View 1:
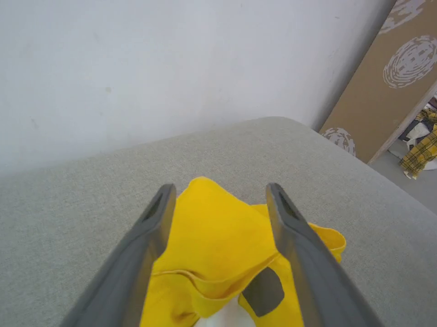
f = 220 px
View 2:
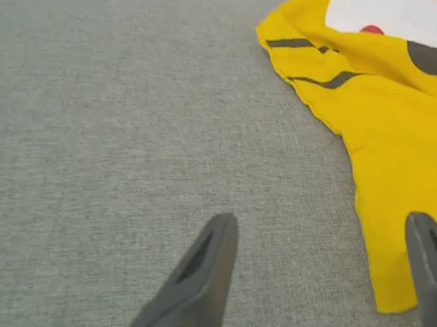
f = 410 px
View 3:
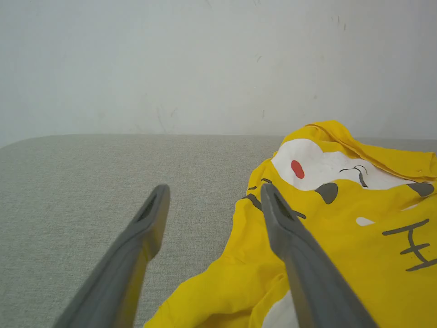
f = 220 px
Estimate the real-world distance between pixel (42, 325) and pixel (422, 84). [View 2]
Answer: 21 centimeters
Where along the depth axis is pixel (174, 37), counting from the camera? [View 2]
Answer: 28 centimeters
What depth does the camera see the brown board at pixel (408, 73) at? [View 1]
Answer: 68 centimeters
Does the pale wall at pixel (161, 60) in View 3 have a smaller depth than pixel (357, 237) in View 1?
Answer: no
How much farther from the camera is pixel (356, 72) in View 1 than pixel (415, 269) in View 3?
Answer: 62 centimeters
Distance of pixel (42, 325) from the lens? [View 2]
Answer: 16 centimeters
